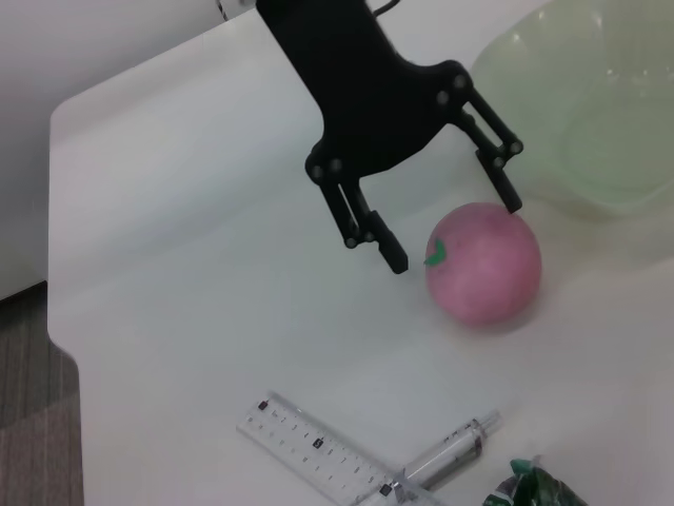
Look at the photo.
the peach breadth (centimetres) ... 6
